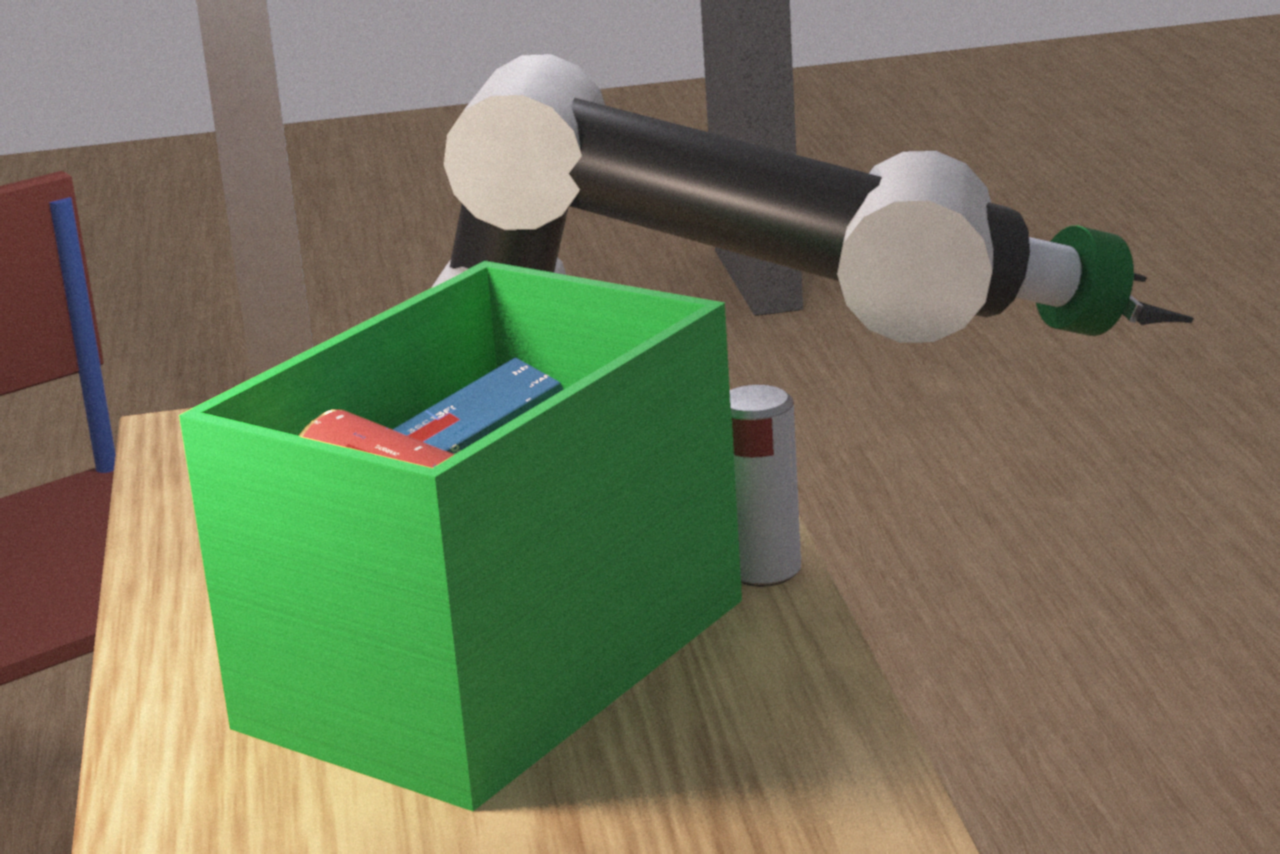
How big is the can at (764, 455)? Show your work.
Actual size ≈ 14.0 cm
Edges: (761, 385), (772, 585)
Size in the image = √((772 - 761)² + (585 - 385)²) = 200 px
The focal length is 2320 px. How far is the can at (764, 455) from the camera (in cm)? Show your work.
Depth = focal length · actual size / size in the image = 2320 · 14.0 / 200 = 162.4 cm
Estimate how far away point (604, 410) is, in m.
1.423
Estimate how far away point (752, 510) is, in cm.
159.4
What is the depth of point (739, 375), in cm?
431.9
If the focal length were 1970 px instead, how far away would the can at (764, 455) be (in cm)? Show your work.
Depth = focal length · actual size / size in the image = 1970 · 14.0 / 200 = 137.9 cm
